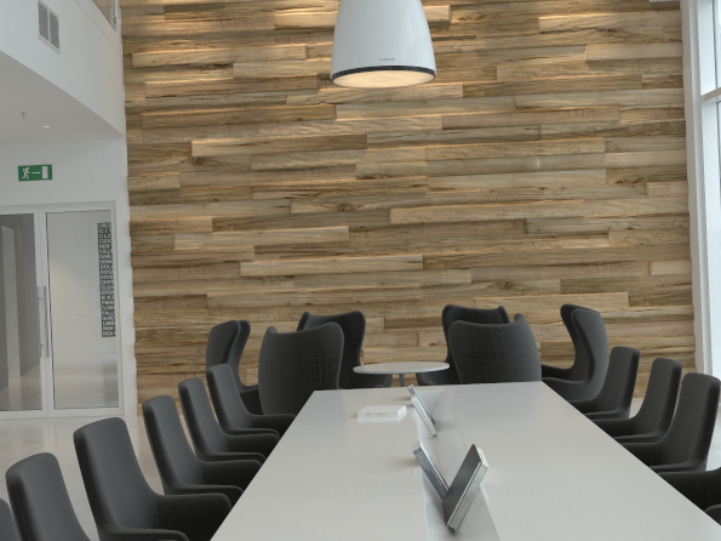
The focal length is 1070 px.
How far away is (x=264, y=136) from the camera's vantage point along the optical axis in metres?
11.9

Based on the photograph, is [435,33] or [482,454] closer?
[482,454]

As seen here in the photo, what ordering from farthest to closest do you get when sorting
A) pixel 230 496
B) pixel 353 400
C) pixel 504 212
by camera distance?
pixel 504 212
pixel 353 400
pixel 230 496

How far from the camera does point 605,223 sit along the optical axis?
38.1 ft

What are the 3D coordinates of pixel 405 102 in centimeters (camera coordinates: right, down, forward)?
(49, -184, 1178)

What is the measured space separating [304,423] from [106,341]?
7087 millimetres

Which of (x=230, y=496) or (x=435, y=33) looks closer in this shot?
(x=230, y=496)

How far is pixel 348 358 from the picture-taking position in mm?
10309

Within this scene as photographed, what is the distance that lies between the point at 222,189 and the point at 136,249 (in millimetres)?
1166

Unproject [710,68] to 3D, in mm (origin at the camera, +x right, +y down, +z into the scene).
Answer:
(3699, -2131, 11232)

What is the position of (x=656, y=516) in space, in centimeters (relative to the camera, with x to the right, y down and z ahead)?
(90, 75, 324)

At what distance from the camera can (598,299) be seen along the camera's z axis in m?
11.6

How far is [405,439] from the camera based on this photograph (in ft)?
16.1

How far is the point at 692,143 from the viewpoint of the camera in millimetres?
11367

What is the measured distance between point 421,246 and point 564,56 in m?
2.60

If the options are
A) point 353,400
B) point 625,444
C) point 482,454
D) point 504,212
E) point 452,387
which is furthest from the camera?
point 504,212

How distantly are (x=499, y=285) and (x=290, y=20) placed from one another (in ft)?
12.2

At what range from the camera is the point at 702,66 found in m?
11.2

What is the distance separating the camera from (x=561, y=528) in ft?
10.3

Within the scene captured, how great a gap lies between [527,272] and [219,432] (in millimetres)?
6359

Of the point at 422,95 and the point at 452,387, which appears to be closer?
the point at 452,387

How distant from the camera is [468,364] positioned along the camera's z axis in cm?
746

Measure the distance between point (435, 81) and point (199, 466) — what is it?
24.4ft
